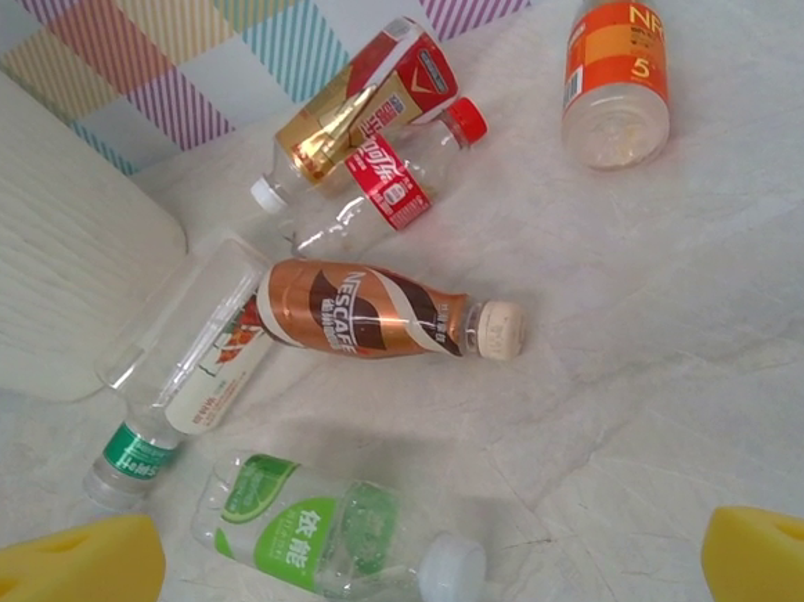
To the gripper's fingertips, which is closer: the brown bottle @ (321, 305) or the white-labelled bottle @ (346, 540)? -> the white-labelled bottle
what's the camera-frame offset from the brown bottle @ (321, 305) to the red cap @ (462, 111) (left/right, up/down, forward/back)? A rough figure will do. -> 9 cm to the right; 13 cm up; 4 cm forward
